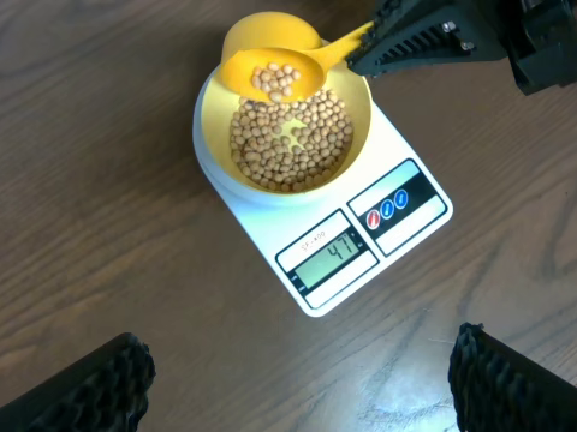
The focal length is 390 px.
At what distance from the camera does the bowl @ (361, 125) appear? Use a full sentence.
Relative to the camera, the bowl @ (361, 125) sits at a depth of 28 centimetres.
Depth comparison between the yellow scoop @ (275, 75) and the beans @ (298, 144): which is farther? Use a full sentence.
Checking the yellow scoop @ (275, 75) against the beans @ (298, 144), the farther from the camera turns out to be the beans.
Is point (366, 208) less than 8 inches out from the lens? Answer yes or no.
No
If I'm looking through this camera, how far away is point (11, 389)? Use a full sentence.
In this image, the depth of point (11, 389) is roughly 33 centimetres.
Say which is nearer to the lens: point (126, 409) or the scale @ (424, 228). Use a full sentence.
Between point (126, 409) and the scale @ (424, 228), the one more in the foreground is point (126, 409).
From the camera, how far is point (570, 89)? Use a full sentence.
Relative to the camera, point (570, 89) sits at a depth of 35 centimetres.
